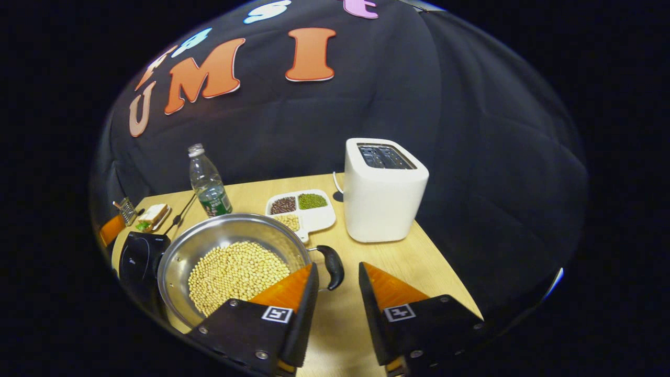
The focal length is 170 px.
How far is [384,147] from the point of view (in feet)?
1.12

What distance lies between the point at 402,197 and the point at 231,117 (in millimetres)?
579

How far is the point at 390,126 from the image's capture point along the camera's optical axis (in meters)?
0.57

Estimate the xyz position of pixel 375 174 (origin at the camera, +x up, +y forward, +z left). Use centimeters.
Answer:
(2.9, 22.4, -5.5)

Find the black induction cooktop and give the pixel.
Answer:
(137, 256)

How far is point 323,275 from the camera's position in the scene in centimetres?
23.6

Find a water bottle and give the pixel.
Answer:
[208,183]

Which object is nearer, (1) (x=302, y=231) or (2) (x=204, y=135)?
(1) (x=302, y=231)

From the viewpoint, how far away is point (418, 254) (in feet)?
0.89

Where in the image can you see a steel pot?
(181, 258)

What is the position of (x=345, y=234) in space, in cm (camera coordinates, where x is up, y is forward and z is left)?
(-9.5, 32.4, -2.0)

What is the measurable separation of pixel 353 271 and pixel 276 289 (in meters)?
0.18

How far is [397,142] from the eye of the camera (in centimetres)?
61.6

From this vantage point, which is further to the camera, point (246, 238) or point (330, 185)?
point (330, 185)

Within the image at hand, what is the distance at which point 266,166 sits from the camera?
571mm

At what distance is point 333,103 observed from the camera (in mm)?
499

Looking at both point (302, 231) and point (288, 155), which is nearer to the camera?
point (302, 231)

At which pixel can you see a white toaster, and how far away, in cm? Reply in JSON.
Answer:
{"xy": [384, 196], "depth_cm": 23.5}

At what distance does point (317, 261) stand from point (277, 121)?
19.37 inches

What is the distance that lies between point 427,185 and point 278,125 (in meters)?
0.67

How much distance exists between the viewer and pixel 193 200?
0.41 meters
